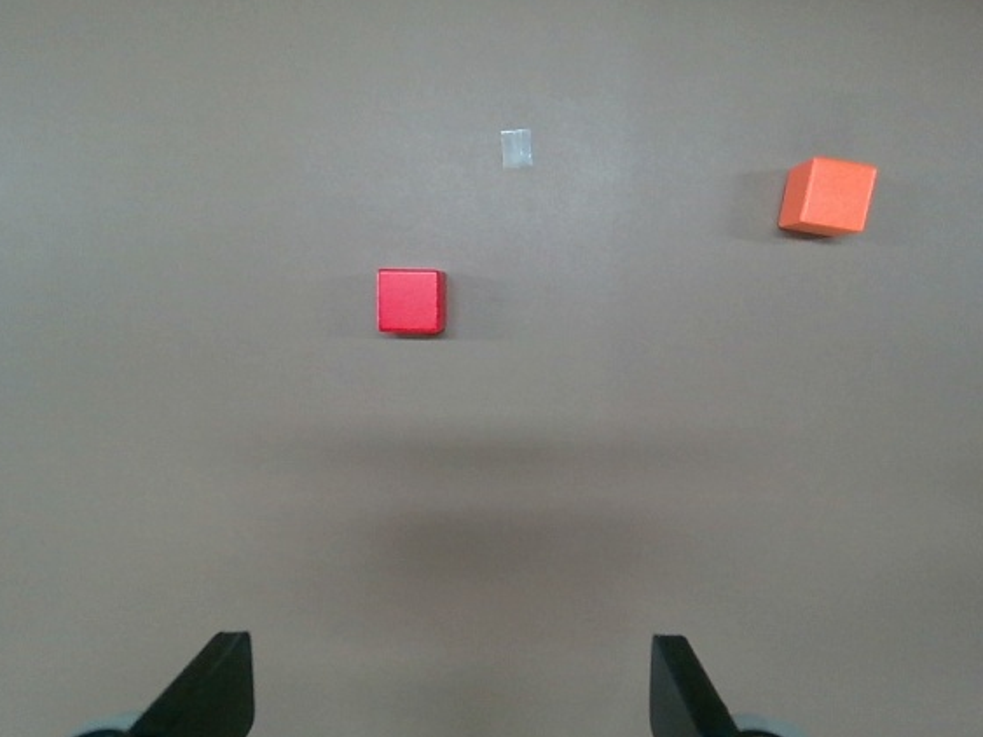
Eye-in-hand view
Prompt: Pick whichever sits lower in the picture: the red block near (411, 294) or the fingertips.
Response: The fingertips are lower in the picture.

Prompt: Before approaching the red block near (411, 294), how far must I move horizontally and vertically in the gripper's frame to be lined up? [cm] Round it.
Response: Move 6 cm left and 11 cm up.

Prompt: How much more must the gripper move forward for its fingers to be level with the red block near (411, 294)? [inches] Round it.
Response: Looks like 15 in.

